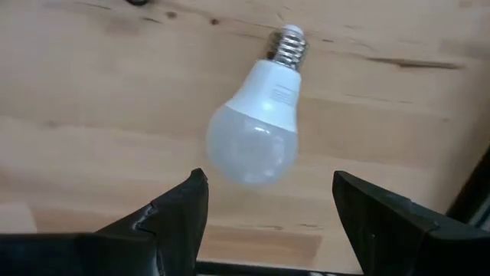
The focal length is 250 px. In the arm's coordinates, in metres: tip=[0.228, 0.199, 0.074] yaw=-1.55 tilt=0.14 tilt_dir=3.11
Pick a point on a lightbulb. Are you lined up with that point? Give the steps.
Lightbulb: at (253, 133)
Where the gripper would land: (266, 139)
Gap right in the picture ≈ -0.008 m
Gap up in the picture ≈ 0.002 m
Picture right, in the arm's axes = (cos(yaw), sin(yaw)) = (cos(-1.55), sin(-1.55)) = (0.021, -1.000)
Picture up, in the arm's axes = (-sin(yaw), cos(yaw)) = (1.000, 0.021)
Move = gap right * picture right + gap up * picture up = -0.008 * (0.021, -1.000) + 0.002 * (1.000, 0.021) = (0.002, 0.008) m
New position = tip + move = (0.228, 0.199) + (0.002, 0.008) = (0.230, 0.207) m
Distance to move = sqrt(0.002^2 + 0.008^2) = 0.008 m
Lined up (within 0.02 m)? 0.008 < 0.02, so yes
